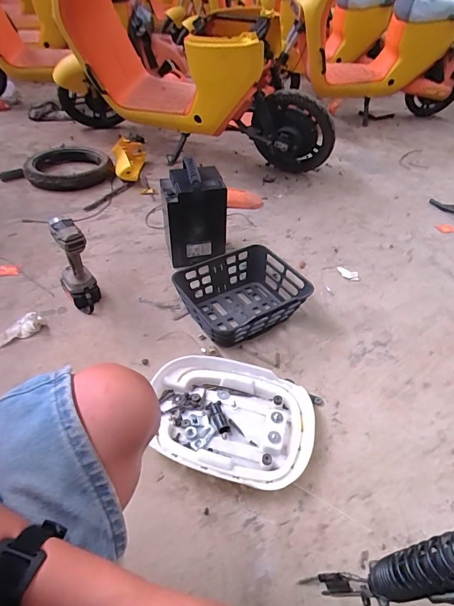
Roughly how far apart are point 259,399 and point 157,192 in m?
1.049

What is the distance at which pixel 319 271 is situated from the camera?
4.397 feet

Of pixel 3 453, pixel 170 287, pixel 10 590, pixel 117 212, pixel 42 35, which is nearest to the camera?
pixel 10 590

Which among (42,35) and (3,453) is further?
(42,35)

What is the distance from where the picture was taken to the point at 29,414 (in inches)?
14.66

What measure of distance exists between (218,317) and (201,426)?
1.235 ft

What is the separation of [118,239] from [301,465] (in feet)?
3.224

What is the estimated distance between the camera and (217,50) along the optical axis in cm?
138.8

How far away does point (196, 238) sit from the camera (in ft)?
4.007

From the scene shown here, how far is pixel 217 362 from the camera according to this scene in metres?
0.935

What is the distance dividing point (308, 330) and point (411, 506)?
49.8cm

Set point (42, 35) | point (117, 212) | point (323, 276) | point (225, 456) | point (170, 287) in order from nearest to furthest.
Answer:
point (225, 456) → point (170, 287) → point (323, 276) → point (117, 212) → point (42, 35)

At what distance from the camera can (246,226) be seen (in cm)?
151.1

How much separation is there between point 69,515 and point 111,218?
4.095 ft

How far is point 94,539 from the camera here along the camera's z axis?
36.0 centimetres

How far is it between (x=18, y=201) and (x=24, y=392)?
136.2 cm

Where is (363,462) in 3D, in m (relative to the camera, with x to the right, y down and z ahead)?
(0.292, 0.341, 0.815)

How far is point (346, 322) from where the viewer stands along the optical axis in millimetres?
1154

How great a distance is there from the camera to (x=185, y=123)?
176.6cm

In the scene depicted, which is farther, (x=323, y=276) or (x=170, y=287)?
(x=323, y=276)

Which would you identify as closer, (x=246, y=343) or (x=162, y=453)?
(x=162, y=453)

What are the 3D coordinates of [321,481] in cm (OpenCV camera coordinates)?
(19.1, 36.2, 77.5)

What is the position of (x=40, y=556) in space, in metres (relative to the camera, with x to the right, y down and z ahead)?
(-0.142, 0.193, 0.291)
